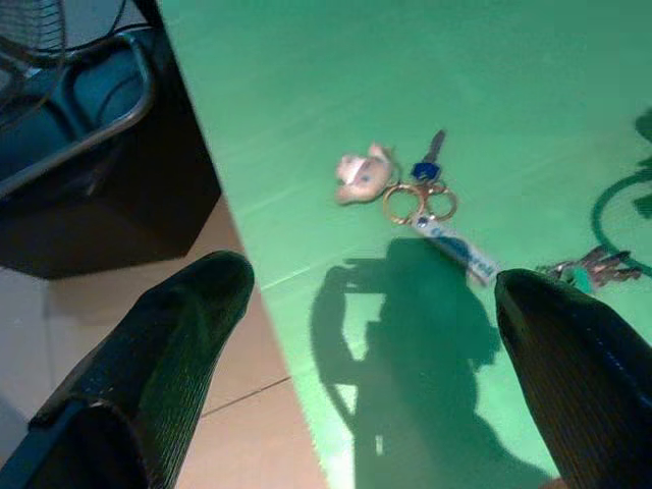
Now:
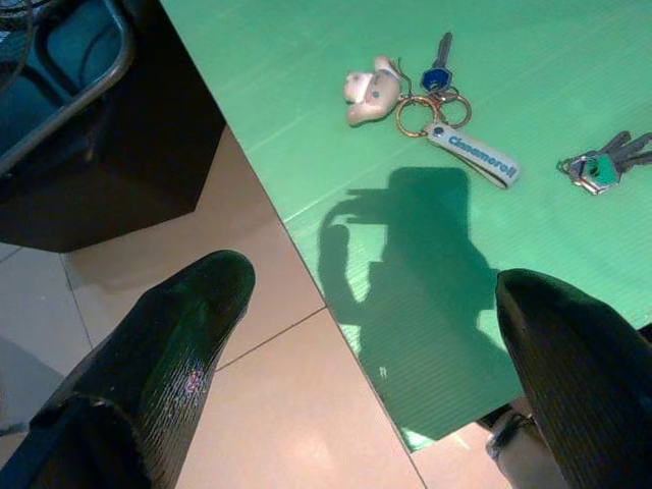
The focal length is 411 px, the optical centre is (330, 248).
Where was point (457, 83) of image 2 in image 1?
[446, 177]
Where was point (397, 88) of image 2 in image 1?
[388, 174]
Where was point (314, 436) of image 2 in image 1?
out of view
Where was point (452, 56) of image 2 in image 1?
[443, 152]
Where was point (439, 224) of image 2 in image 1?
[413, 314]
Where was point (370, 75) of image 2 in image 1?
[363, 160]
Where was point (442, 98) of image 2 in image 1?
[430, 190]
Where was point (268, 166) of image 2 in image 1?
[253, 232]
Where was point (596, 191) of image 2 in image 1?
hidden
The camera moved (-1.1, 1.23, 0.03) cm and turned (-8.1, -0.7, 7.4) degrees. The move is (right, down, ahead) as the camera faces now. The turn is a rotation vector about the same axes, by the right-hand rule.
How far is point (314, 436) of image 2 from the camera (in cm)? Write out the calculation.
Same point in image 1: out of view, so can't triangulate
Estimated depth ≈ 76.2 cm
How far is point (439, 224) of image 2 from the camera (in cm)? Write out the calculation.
Same point in image 1: (413, 314)
Lens distortion: small
With the camera's turn undone = (413, 314) rotated by (8.1, 0.7, -7.4) degrees = (421, 244)
Parallax in y = 244 − 224 = 20 px
Pixels from centre = 244 − 248 = -4 px
Depth = (focal length × move down − pixels from centre × move ahead) ÷ parallax = (411 × 1.23 − (-4) × 0.03) ÷ 20 = (505.53 − (-0.12)) ÷ 20 = 505.65 ÷ 20 = 25.3 cm
